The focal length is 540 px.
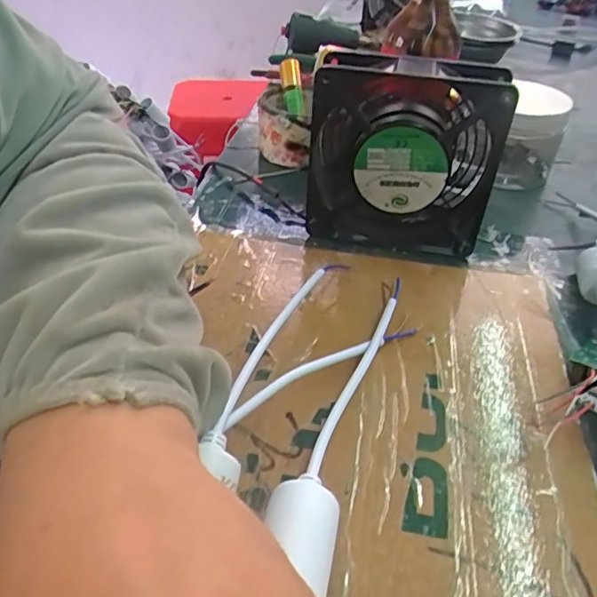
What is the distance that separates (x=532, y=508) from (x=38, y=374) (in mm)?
203

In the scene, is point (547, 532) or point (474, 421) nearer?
point (547, 532)

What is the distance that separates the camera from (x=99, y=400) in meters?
0.166

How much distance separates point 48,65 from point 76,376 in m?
0.177

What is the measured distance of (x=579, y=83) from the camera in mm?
684

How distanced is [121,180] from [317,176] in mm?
148

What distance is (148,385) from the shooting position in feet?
0.591

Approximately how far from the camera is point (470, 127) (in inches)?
12.92

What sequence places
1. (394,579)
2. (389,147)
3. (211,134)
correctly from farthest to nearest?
1. (211,134)
2. (389,147)
3. (394,579)

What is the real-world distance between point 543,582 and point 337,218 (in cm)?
25.3

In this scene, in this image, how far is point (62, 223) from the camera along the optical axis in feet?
0.734

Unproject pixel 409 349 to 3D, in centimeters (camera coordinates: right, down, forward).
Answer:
(6.3, 2.9, 30.5)

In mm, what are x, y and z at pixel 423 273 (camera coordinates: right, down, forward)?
(85, -17, 366)

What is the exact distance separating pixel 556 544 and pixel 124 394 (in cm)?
18.1

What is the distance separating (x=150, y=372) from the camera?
0.184 m

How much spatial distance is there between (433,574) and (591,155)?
1.535 feet

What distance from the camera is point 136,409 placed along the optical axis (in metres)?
0.172

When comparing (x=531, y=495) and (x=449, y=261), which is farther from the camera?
(x=449, y=261)

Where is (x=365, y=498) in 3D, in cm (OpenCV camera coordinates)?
(2.9, 8.6, 23.2)

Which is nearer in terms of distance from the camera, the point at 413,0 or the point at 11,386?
the point at 11,386

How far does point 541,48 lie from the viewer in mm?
801

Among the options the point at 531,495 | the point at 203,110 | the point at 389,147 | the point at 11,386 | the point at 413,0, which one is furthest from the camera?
the point at 203,110

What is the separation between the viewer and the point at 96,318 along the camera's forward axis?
0.188m
